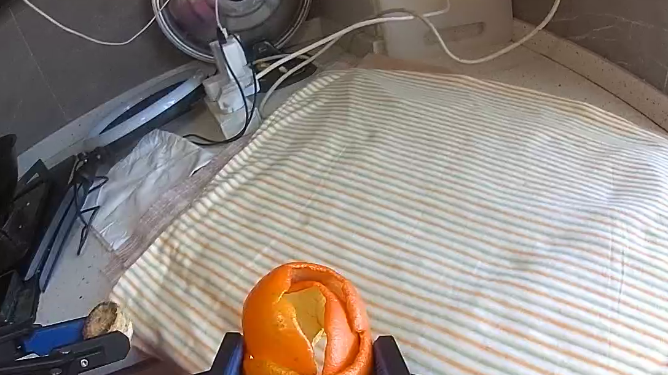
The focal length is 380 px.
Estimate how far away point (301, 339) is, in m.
0.10
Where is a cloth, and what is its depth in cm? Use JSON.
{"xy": [552, 258], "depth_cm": 24.3}
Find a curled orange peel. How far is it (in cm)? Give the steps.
Location: (303, 311)
Opposite edges: (245, 348), (371, 346)
Size in pixels = √((371 − 245)² + (348 − 346)²) = 126 px
Physical size ≈ 3.7 cm
Depth = focal length × physical size ÷ size in pixels = 380 × 3.7 ÷ 126 = 11.2 cm
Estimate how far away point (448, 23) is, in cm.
52.0
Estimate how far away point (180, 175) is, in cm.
46.6
